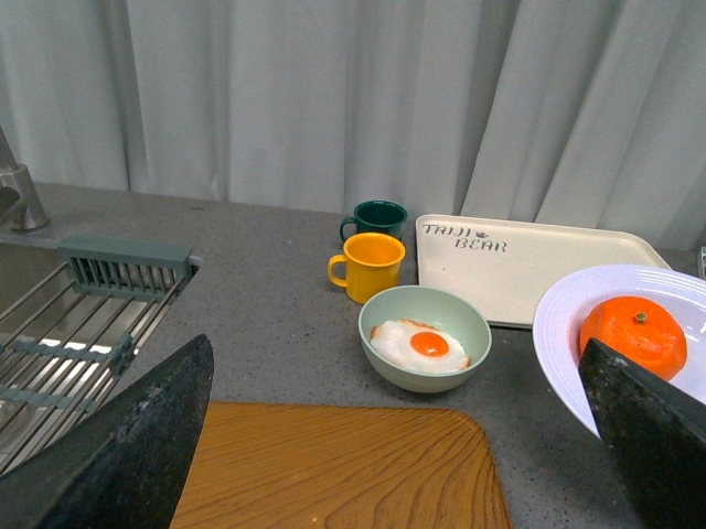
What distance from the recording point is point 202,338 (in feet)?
0.317

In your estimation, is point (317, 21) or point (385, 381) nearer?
point (385, 381)

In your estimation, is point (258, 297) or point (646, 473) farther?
point (258, 297)

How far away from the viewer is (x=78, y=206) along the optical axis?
74.4cm

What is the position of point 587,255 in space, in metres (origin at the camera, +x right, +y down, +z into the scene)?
(0.367, -0.025, 0.683)

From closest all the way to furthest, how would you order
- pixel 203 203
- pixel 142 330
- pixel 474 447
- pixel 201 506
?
pixel 201 506 → pixel 474 447 → pixel 142 330 → pixel 203 203

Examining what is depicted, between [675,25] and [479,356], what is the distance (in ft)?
1.662

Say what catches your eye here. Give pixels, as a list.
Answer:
- wire rack (65, 342)

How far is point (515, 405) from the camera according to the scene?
435 millimetres

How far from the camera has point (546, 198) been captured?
698 millimetres

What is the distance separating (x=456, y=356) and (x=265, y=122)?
1.527 ft

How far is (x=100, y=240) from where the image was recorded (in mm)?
642

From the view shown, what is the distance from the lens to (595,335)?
361 millimetres

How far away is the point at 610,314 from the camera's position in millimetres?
369

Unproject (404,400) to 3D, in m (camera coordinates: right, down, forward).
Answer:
(0.051, 0.126, 0.428)

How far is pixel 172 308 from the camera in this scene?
0.533 meters

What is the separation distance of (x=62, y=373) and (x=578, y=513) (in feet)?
1.799

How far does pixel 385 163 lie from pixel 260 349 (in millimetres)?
376
